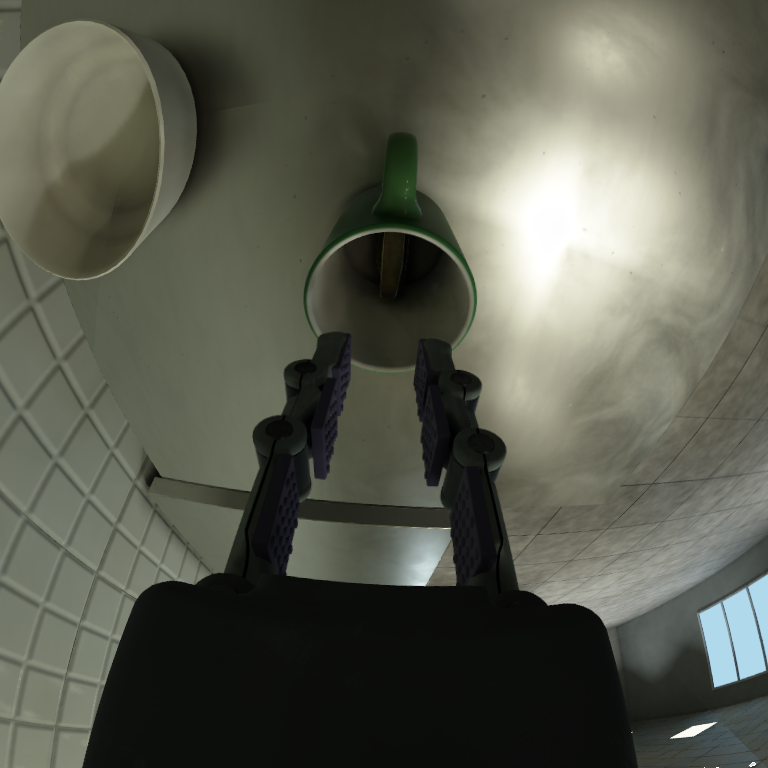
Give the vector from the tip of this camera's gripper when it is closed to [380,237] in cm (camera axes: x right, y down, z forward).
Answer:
(-0.2, -9.1, 7.8)

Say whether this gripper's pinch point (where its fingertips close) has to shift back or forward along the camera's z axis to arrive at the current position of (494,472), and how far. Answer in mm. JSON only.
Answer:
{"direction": "back", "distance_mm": 46}

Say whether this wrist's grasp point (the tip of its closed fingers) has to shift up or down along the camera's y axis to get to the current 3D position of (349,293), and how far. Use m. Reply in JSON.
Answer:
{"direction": "up", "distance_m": 0.055}

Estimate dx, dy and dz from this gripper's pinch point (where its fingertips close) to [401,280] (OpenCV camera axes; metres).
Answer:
(0.012, -0.068, 0.098)

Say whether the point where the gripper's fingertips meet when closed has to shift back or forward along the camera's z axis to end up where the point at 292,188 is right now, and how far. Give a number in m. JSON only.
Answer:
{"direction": "forward", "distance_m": 0.073}

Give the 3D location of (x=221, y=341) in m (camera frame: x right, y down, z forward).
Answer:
(-0.141, -0.037, 0.299)

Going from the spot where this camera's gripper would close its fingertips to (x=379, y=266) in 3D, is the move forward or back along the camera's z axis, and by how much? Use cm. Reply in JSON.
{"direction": "forward", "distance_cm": 9.2}

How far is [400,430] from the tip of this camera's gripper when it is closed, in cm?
23.2

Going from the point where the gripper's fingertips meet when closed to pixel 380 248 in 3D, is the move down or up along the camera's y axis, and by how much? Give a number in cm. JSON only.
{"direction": "up", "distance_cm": 8.5}

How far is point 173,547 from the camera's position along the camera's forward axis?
0.71 m

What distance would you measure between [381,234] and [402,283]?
3.7 cm

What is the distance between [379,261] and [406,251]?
0.74 inches

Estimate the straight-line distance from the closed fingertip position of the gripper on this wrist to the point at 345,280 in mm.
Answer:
111

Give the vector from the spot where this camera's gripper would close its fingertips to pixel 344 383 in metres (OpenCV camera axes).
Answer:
(-0.015, 0.000, 0.003)

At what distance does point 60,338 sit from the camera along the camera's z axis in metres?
0.38

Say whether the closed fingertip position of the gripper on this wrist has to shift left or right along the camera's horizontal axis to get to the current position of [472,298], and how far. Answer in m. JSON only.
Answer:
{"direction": "right", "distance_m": 0.040}

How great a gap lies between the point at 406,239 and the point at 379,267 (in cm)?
2.6

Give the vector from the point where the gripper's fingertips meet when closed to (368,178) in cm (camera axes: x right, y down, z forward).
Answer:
(-0.9, -12.9, 6.9)

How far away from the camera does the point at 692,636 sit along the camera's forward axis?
4129mm

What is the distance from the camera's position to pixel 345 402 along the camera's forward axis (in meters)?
0.34
